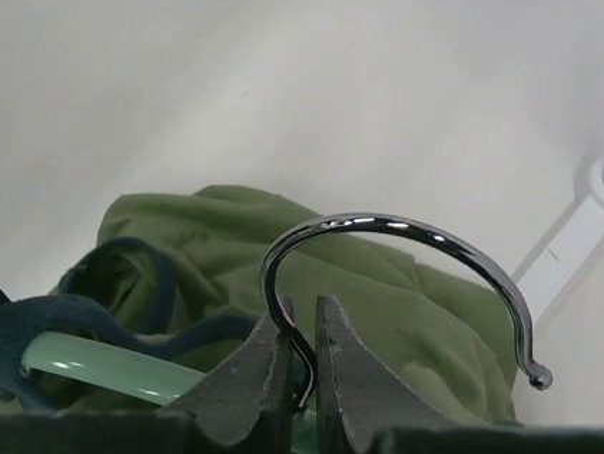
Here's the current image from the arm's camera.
[request] In terms of distance from the camera, does the point at column 129, row 162 exceed the point at column 221, row 245? Return a boolean.
[reply] True
[request] In terms of distance from the camera, does the point at column 467, row 15 exceed the point at column 128, row 305? Return a boolean.
[reply] True
[request] In terms of distance from the camera, does the point at column 284, row 138 exceed the point at column 208, row 244? Return a boolean.
[reply] True
[request] Quick one: depth of the point at column 188, row 25?
[reply] 558 mm.
[request] Based on this photo, what's the distance between the point at column 221, row 245 and the point at column 208, row 244?
[reply] 11 mm.
